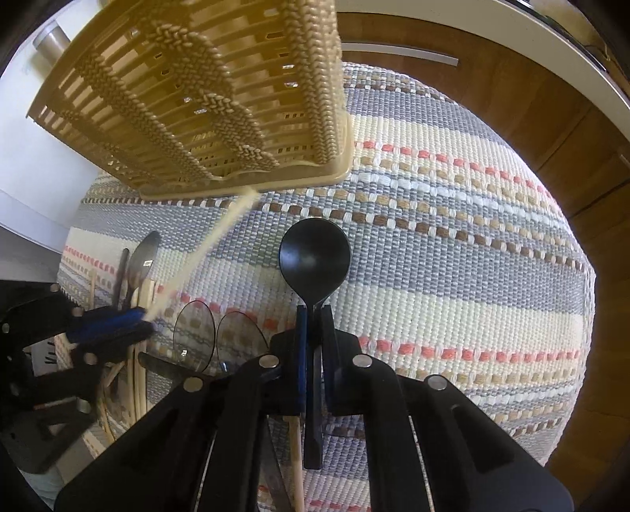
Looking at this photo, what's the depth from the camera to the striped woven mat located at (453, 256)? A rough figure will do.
5 in
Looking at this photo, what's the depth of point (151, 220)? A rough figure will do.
7 in
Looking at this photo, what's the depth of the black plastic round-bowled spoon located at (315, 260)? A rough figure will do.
5 in
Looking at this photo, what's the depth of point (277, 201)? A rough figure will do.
6 in
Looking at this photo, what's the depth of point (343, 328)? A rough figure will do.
5 in
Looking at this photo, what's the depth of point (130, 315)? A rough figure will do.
4 in
